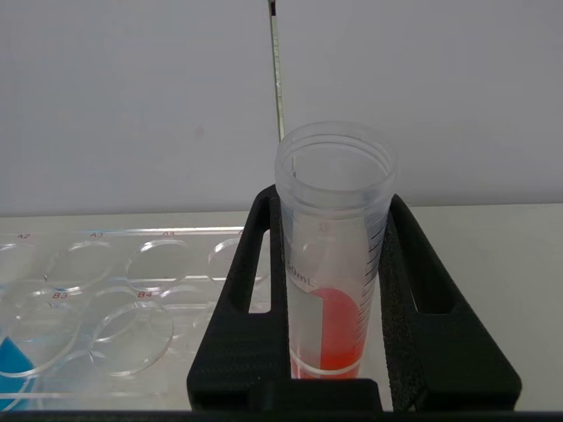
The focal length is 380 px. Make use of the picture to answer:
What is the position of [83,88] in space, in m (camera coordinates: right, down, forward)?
(-0.134, -0.083, 0.259)

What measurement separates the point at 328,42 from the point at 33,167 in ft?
0.807

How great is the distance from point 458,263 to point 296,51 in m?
0.189

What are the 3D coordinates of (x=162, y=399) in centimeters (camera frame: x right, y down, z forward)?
(-6.2, 9.7, 19.7)

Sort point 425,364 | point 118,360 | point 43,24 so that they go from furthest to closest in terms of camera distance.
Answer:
point 43,24 → point 118,360 → point 425,364

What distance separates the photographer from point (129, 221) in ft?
1.043

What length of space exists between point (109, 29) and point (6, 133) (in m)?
0.123

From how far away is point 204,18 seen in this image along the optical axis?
8.97 inches

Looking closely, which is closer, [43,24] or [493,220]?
[43,24]

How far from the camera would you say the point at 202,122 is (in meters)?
0.275

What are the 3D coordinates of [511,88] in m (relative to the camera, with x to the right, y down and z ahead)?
(0.161, -0.085, 0.256)

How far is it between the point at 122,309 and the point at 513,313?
0.245 metres

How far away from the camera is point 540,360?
212mm

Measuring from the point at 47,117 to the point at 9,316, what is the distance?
137mm

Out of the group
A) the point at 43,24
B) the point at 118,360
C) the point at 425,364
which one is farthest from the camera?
the point at 43,24

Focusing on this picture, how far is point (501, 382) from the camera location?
61 mm

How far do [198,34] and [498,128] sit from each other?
224 mm

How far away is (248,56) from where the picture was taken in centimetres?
24.2

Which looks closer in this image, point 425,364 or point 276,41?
point 425,364

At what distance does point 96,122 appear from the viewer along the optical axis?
0.905 ft

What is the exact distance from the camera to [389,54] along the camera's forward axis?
241 mm

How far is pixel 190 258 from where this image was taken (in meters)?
0.264

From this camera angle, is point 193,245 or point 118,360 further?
point 193,245
